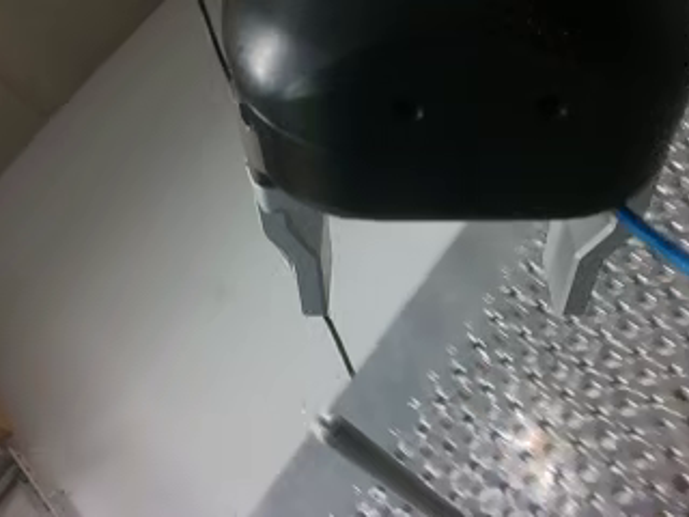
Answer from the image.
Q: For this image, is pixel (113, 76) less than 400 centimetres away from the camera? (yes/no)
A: yes
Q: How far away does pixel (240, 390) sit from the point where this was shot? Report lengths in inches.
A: 51.4
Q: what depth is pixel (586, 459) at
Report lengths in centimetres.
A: 32.6
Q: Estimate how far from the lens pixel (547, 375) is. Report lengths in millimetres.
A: 360
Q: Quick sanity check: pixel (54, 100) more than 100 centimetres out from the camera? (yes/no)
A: yes
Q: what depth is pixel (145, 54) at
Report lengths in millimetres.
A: 2212
